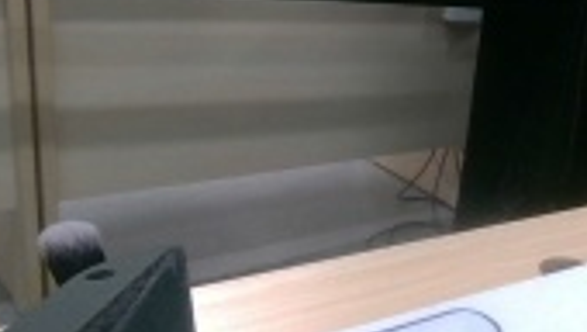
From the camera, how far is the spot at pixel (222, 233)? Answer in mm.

About 1888mm from the camera.

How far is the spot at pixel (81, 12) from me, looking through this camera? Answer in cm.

About 141.3cm.

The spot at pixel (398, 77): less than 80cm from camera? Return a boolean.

False

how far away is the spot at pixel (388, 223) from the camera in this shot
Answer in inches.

Estimated at 83.1in.

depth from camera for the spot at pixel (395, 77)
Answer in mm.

It's roughly 1848mm from the lens.

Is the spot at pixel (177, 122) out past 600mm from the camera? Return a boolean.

True

